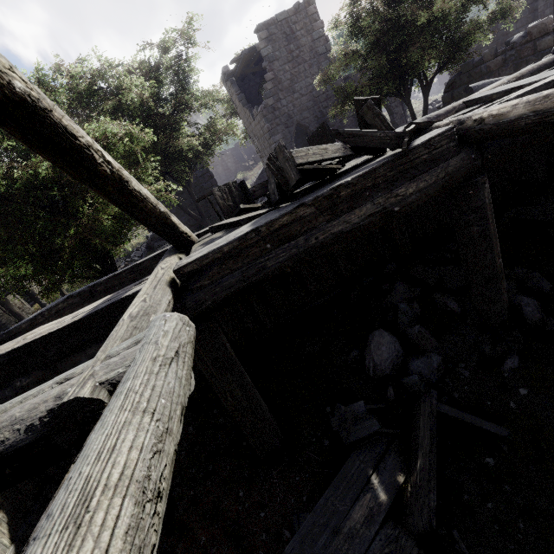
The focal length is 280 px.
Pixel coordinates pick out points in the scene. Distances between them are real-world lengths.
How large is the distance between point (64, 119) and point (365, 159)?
463cm

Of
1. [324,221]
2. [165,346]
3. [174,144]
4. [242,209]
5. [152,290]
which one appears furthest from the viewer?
[174,144]

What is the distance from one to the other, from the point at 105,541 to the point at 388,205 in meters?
4.09

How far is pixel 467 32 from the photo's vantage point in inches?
442

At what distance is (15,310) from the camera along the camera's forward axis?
16562mm

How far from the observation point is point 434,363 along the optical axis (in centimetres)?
513

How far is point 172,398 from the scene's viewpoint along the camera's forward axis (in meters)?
1.48

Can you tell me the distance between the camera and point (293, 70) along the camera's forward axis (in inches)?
700

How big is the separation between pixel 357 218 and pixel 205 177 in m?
16.5

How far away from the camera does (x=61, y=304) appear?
5.82 meters

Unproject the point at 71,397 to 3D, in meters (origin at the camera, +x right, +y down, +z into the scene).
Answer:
(-1.17, 0.69, 1.58)

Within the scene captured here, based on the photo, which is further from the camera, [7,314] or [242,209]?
[7,314]

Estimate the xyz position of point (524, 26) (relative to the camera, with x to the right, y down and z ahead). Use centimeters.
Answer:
(1518, -1539, 1702)

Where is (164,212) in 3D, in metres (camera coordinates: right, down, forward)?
(-1.74, -0.99, 4.27)

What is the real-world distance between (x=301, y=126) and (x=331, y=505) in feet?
66.5

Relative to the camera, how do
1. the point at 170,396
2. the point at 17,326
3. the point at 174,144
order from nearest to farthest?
the point at 170,396
the point at 17,326
the point at 174,144

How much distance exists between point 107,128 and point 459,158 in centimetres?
696

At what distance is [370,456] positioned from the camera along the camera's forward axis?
14.4ft

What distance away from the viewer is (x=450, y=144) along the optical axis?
3.90m

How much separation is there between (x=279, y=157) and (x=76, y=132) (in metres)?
2.22

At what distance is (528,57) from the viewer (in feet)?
32.2

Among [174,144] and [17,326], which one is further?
[174,144]

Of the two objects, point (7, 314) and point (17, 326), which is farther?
point (7, 314)
